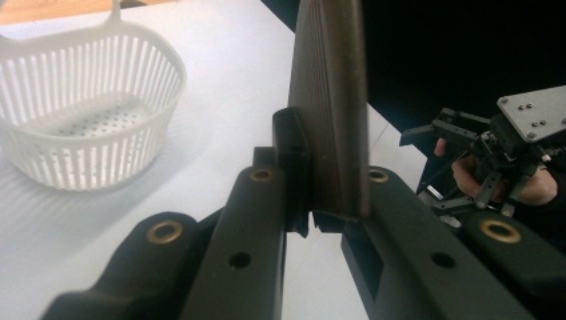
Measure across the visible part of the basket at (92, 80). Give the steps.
Actual size: about 12.1 cm
Opposite edges: (69, 33), (116, 183)
Size in the image = sqrt((116 - 69)^2 + (183 - 33)^2) = 157 px
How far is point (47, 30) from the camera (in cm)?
31.3
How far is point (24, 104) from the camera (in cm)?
22.8
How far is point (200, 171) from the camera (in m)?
0.32
